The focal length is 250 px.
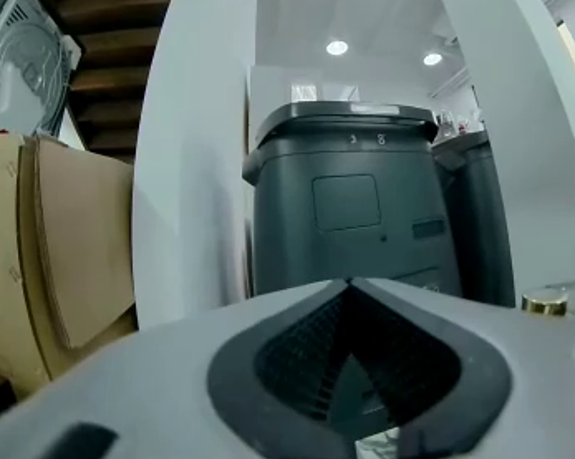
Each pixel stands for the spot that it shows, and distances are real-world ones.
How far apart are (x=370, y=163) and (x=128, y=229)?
20.67 inches

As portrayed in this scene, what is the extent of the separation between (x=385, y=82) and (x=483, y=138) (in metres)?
5.507

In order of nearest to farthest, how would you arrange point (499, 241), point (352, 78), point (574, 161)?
point (574, 161) → point (499, 241) → point (352, 78)

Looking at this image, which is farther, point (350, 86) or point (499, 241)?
point (350, 86)

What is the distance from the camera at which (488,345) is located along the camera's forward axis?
54 mm

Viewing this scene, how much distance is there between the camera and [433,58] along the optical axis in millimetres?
4147

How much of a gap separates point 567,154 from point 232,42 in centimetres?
121.1

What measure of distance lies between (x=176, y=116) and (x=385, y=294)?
49.3 cm

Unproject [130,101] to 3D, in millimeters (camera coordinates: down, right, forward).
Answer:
(-819, -1156, 1538)

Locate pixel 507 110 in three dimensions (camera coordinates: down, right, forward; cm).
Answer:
(-27.4, 55.0, 42.8)

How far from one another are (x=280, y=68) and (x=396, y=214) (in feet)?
4.868

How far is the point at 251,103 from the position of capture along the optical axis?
1.478 m

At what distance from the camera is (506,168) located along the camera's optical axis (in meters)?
0.486

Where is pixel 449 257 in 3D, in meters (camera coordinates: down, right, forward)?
(0.096, 0.427, 0.600)

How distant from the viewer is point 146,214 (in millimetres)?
441

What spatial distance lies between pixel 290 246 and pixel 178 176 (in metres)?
0.269

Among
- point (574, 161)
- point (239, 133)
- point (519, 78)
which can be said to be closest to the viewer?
point (574, 161)

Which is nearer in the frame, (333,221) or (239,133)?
(333,221)

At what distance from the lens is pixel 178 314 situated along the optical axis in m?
0.445

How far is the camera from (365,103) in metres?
0.501

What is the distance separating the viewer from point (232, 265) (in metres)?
0.993

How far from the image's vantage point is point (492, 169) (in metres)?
0.707

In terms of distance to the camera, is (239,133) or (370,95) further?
(370,95)
